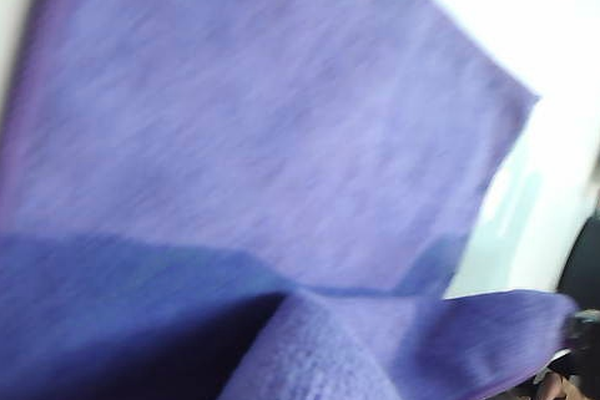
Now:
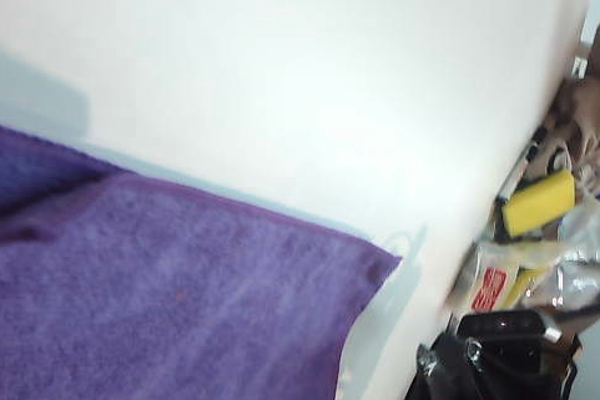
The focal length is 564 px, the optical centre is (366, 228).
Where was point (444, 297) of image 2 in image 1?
[591, 169]
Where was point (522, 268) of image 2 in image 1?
out of view
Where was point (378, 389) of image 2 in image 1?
[533, 265]
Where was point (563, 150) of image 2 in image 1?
out of view
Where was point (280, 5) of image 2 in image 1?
out of view
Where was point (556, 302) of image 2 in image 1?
out of view
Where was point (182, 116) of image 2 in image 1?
out of view
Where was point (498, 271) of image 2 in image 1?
out of view
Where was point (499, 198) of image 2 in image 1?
out of view
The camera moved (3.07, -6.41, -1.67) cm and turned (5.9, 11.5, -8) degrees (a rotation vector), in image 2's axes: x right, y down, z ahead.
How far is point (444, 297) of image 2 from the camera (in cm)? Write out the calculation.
Match in image 1: (591, 169)
Lens distortion: small
Without the rotation = (591, 169) rotated by (-5.9, -11.5, 8) degrees = (469, 251)
Disparity in y = 251 - 297 = -46 px
Pixels from centre = 251 - 228 = 23 px
Depth = (focal length * move down - pixels from centre * move ahead) / disparity = (564 * (-6.41) - 23 * (-1.67)) / (-46) = (-3615.24 - (-38.41)) / (-46) = -3576.83 / (-46) = 77.8 cm
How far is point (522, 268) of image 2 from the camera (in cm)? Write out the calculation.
Match in image 1: out of view, so can't triangulate
Depth by eye: about 79.0 cm
